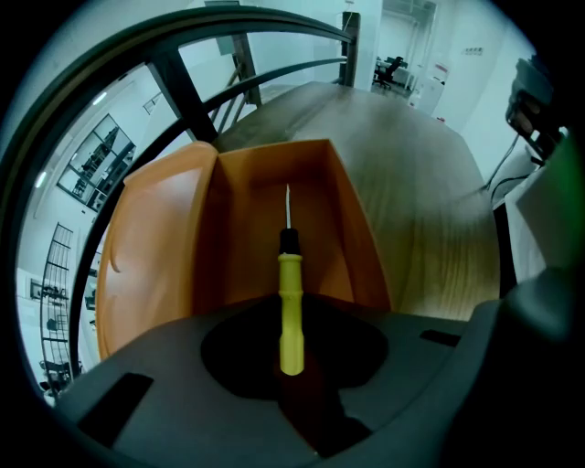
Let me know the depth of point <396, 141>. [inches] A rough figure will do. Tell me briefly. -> The depth of point <396, 141> is 7 in.
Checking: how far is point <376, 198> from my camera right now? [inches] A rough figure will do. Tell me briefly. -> The estimated depth of point <376, 198> from the camera is 5 in.
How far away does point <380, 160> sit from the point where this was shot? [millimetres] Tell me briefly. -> Point <380, 160> has a depth from the camera of 162 mm.
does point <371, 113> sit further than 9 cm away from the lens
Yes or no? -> Yes
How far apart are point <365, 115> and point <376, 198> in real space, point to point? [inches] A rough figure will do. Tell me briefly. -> Point <376, 198> lies at a distance from point <365, 115> of about 9 in.
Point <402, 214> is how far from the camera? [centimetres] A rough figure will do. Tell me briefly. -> From the viewpoint of this photo, point <402, 214> is 13 cm away.
